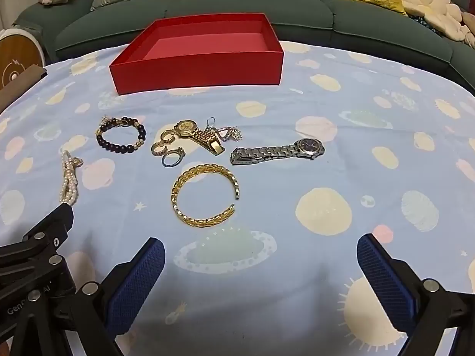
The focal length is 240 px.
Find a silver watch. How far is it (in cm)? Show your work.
Pixel: (310, 148)
Edge pixels: (231, 154), (323, 147)
Apparent size = √((323 - 231)² + (154 - 147)²) = 92 px
Physical size ≈ 9.3 cm
Distance from the camera = focal length × physical size / apparent size = 240 × 9.3 / 92 = 24.3 cm
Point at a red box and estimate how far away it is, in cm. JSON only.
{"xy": [236, 62], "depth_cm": 27.9}
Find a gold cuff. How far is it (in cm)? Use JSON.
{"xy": [210, 167], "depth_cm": 21.2}
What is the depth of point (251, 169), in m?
0.21
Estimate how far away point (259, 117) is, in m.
0.26
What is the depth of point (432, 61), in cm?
83.0
